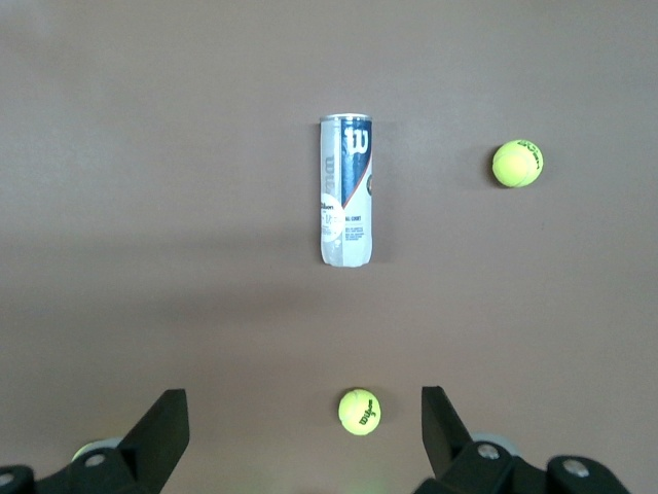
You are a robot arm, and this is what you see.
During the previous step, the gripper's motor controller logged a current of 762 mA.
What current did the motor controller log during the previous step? 762 mA
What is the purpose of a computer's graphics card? A graphics card processes and renders images for output to a display.
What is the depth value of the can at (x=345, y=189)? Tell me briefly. Roughly 55 cm from the viewpoint.
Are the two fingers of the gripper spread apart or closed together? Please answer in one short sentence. The two fingers of the gripper are spread apart.
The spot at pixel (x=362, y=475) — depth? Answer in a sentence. It's roughly 70 cm from the lens.
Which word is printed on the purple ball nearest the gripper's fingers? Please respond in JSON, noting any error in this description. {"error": "There is no purple ball; the ball nearest the fingers is yellow-green.", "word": "Dunlop"}
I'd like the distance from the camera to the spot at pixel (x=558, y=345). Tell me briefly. Depth: 66 cm.
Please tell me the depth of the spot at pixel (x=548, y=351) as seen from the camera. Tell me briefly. 66 cm from the camera.
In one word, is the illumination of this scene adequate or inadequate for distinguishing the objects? Adequate
